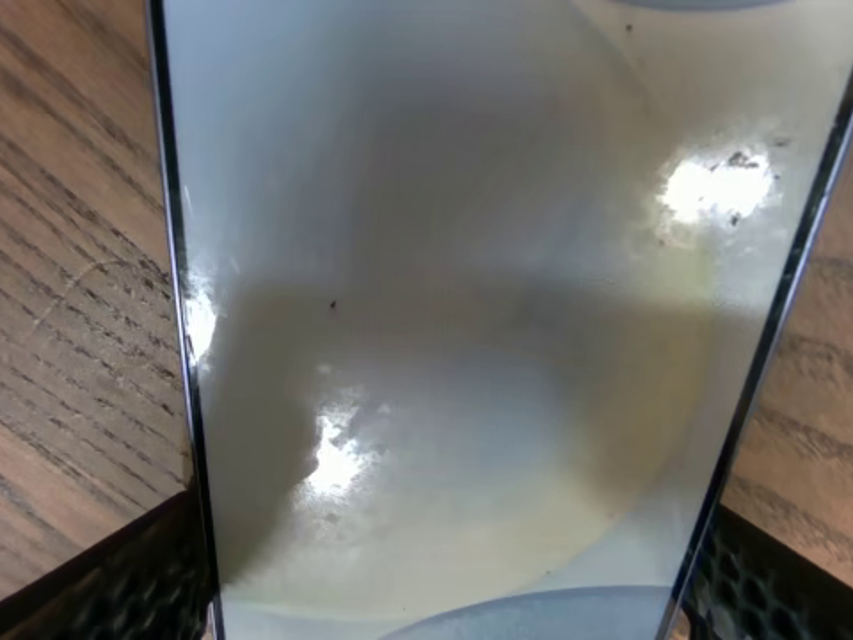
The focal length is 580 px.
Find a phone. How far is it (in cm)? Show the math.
Position in the image: (455, 320)
Edge pixels: (180, 319), (782, 319)
Size in pixels = 782 − 180 = 602 px
Physical size ≈ 8.4 cm
Distance = focal length × physical size ÷ size in pixels = 580 × 8.4 ÷ 602 = 8.1 cm
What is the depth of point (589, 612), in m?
0.098
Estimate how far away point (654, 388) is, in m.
0.082
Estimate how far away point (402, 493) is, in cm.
8.8
